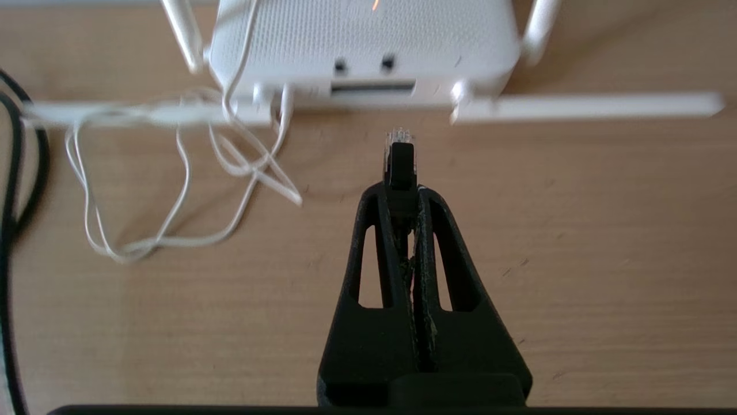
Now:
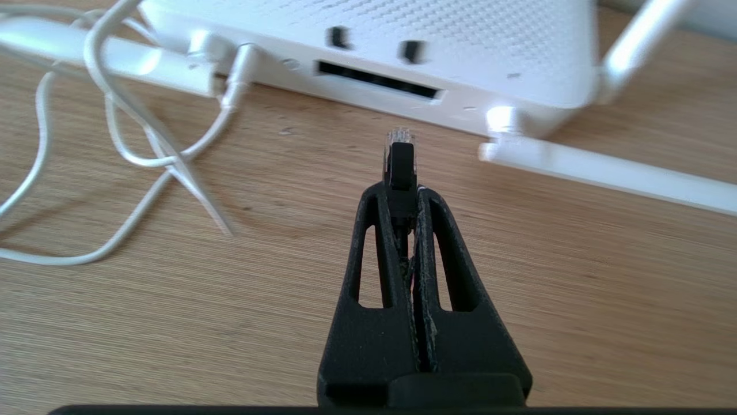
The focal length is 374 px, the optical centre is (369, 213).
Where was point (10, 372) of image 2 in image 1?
[196, 306]
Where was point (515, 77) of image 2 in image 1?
[462, 60]
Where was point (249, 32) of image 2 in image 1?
[285, 76]
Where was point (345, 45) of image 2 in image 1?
[345, 69]
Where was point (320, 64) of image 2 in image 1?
[333, 87]
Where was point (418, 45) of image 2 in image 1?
[391, 55]
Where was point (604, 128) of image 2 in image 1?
[554, 78]
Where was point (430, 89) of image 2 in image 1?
[408, 85]
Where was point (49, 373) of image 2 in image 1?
[216, 303]
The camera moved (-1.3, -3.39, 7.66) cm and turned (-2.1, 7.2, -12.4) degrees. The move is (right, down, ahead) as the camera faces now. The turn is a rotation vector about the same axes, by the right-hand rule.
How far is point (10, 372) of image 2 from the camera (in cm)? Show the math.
In image 1: (196, 306)
Lens distortion: small
Corrected for the turn = (196, 306) rotated by (2.1, -7.2, 12.4) degrees = (121, 251)
Parallax in y = 251 - 372 = -121 px
Pixels from centre = 251 - 213 = 38 px
Depth = (focal length * move down - pixels from centre * move ahead) / parallax = (374 * (-3.39) - 38 * 7.66) / (-121) = (-1267.86 - 291.08) / (-121) = -1558.94 / (-121) = 12.9 cm
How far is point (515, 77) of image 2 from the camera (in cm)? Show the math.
In image 1: (462, 60)
Lens distortion: small
Corrected for the turn = (462, 60) rotated by (2.1, -7.2, 12.4) degrees = (446, 67)
Parallax in x = 446 - 515 = -69 px
Pixels from centre = 446 - 369 = 77 px
Depth = (focal length * move right - pixels from centre * move ahead) / parallax = (374 * (-1.3) - 77 * 7.66) / (-69) = (-486.2 - 589.82) / (-69) = -1076.02 / (-69) = 15.6 cm
